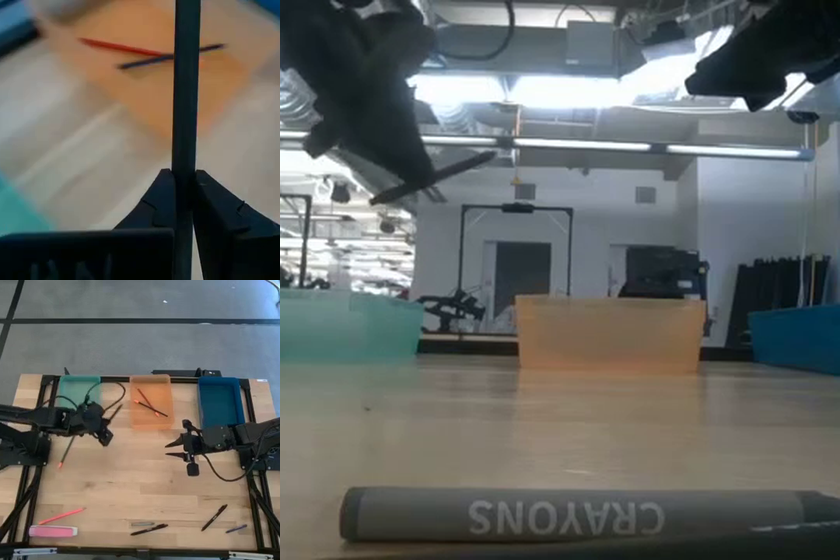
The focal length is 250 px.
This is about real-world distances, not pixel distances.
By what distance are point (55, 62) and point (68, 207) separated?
19.1cm

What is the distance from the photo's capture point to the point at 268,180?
27.9 centimetres

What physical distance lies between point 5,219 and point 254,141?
0.29 m

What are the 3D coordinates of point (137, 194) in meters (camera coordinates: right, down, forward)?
(-0.001, 0.059, 0.269)

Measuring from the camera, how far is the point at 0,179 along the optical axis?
0.27m

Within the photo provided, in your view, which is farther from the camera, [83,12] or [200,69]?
[83,12]

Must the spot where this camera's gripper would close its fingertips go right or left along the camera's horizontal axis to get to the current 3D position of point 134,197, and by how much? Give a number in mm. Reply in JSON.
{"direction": "left", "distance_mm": 25}

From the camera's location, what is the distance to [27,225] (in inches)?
9.98

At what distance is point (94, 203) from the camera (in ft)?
0.87

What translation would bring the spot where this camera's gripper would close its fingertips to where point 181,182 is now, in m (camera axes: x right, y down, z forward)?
(-0.004, -0.004, -0.013)

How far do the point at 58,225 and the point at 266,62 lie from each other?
0.35 metres

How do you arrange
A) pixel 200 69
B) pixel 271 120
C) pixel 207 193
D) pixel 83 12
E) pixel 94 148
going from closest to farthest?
pixel 207 193
pixel 94 148
pixel 271 120
pixel 200 69
pixel 83 12

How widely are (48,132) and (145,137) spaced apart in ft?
0.36

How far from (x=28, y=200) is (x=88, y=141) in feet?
0.28

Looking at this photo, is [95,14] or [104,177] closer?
[104,177]

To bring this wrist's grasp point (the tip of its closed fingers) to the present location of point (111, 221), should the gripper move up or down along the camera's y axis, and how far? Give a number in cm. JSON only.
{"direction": "down", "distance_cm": 6.2}

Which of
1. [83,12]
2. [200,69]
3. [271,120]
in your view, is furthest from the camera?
[83,12]

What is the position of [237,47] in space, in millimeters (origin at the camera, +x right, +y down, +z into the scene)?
(147, -140, 367)

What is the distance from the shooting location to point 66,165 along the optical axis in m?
0.28

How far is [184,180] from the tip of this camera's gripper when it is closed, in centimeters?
1.3

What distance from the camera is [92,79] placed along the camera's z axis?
0.33 metres

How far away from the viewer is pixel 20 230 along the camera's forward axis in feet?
0.82

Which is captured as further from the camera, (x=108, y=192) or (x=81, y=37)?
(x=81, y=37)

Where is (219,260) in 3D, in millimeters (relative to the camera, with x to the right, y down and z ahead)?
(20, 31, 62)

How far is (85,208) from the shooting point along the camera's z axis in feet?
0.86

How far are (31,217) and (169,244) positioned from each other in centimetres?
25.5

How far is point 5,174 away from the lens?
0.901ft
